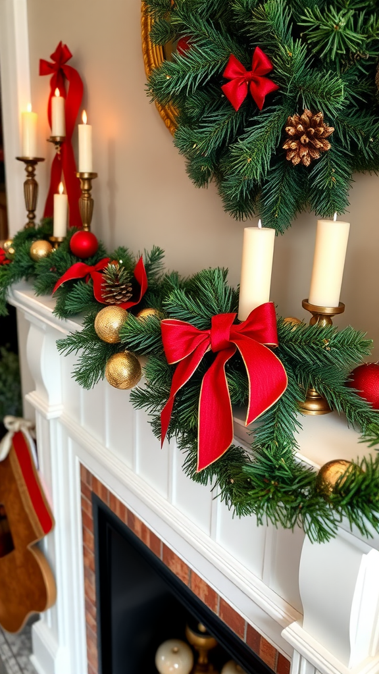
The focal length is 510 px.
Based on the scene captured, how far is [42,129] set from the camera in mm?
1487

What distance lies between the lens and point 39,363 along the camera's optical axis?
51.8 inches

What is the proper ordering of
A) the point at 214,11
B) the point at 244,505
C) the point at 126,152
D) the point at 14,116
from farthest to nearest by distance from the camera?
the point at 14,116
the point at 126,152
the point at 214,11
the point at 244,505

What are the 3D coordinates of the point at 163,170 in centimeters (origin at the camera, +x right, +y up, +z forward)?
(-5, 34, 104)

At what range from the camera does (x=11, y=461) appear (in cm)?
158

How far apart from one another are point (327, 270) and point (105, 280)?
415 millimetres

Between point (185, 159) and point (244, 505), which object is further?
point (185, 159)

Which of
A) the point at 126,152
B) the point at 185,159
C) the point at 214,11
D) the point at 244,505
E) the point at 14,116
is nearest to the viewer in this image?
the point at 244,505

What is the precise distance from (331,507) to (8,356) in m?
1.78

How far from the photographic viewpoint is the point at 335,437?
597 millimetres

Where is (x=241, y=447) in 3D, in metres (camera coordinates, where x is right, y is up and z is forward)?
(0.07, -0.14, 0.66)

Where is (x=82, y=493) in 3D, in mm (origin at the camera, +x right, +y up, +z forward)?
(-290, -426, 1378)

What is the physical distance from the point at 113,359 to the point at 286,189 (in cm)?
33

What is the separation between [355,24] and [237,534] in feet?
2.35

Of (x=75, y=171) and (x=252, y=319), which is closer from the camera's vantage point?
(x=252, y=319)

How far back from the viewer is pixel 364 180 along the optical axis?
672 millimetres

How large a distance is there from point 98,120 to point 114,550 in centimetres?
108

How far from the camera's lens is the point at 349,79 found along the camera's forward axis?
0.60 metres

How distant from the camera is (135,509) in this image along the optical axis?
111cm

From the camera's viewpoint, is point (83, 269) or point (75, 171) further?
point (75, 171)

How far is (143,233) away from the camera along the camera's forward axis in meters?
1.14

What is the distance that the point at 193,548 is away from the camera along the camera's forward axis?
3.09 ft

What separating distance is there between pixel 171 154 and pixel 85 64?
1.44 feet
